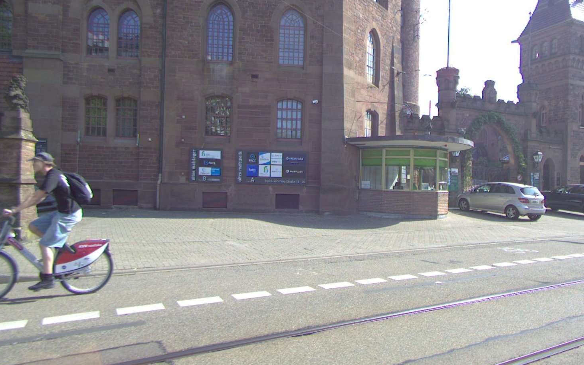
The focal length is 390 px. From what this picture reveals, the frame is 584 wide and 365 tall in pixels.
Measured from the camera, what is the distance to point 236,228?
38.6ft

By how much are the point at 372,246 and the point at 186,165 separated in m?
9.40

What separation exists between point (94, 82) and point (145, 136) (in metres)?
2.95

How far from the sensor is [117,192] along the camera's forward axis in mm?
5550

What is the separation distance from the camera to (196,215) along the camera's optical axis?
14228 mm

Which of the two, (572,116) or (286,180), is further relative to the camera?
(572,116)

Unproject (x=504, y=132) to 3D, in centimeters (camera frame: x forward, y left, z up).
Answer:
(2362, -1312, 298)

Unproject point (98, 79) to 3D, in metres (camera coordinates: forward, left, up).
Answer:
(16.51, 7.90, 4.03)

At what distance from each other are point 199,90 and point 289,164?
185 inches

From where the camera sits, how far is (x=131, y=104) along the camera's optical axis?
54.9 feet

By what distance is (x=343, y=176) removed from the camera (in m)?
16.4

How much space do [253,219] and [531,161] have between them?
63.6 ft

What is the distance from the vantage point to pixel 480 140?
68.3 meters

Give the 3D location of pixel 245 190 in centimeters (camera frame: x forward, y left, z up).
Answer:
(1647, 191, -33)

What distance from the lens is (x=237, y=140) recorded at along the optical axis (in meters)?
16.5

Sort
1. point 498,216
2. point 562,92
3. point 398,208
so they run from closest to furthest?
point 398,208, point 498,216, point 562,92

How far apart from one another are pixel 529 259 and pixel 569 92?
2299cm

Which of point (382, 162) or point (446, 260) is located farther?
point (382, 162)

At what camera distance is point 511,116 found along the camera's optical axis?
2383 centimetres

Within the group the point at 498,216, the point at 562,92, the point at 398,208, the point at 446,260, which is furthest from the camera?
the point at 562,92

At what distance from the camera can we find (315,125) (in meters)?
16.7

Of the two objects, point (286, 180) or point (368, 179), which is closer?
point (286, 180)

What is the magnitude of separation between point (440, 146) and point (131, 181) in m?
13.0
